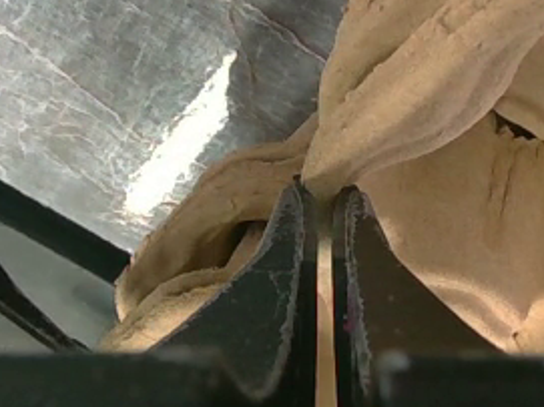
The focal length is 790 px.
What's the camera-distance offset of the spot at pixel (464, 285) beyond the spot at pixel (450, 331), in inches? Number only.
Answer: 3.2
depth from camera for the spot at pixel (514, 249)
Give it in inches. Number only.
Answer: 6.9
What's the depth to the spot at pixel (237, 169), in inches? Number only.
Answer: 7.9
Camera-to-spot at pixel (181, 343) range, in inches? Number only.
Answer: 3.3
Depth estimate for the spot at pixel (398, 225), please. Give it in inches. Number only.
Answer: 6.3
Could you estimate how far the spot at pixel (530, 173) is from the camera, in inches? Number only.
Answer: 7.2
